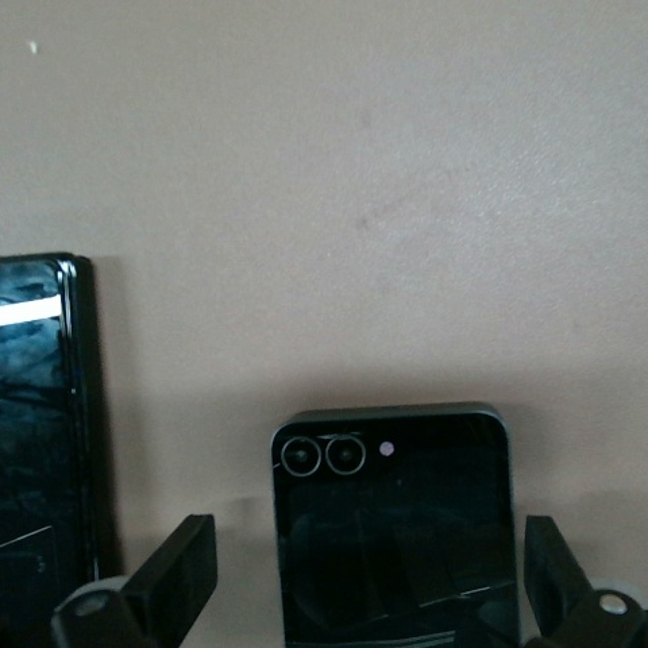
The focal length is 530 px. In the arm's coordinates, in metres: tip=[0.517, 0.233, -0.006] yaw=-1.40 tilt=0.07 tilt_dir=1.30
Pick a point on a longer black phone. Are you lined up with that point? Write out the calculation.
Longer black phone: at (29, 419)
Where the gripper would land: (370, 527)
Offset right in the image ~ -0.104 m
Offset up in the image ~ 0.037 m
Image right, in the arm's axes = (cos(yaw), sin(yaw)) = (cos(-1.40), sin(-1.40)) = (0.170, -0.985)
Image up, in the arm's axes = (-sin(yaw), cos(yaw)) = (0.985, 0.170)
Move = offset right * image right + offset up * image up = -0.104 * (0.170, -0.985) + 0.037 * (0.985, 0.170) = (0.019, 0.109) m
New position = tip + move = (0.517, 0.233) + (0.019, 0.109) = (0.536, 0.342) m
Distance to move = sqrt(0.019**2 + 0.109**2) = 0.111 m
Lined up (within 0.02 m)? 0.111 >= 0.02, so no
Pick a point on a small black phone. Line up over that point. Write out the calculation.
Small black phone: at (393, 525)
Where the gripper would land: (370, 527)
Offset right in the image ~ 0.008 m
Offset up in the image ~ 0.006 m
Image right, in the arm's axes = (cos(yaw), sin(yaw)) = (cos(-1.40), sin(-1.40)) = (0.170, -0.985)
Image up, in the arm's axes = (-sin(yaw), cos(yaw)) = (0.985, 0.170)
Move = offset right * image right + offset up * image up = 0.008 * (0.170, -0.985) + 0.006 * (0.985, 0.170) = (0.007, -0.007) m
New position = tip + move = (0.517, 0.233) + (0.007, -0.007) = (0.524, 0.226) m
Distance to move = sqrt(0.007**2 + (-0.007)**2) = 0.010 m
Lined up before moving (within 0.02 m)? 0.010 < 0.02, so yes
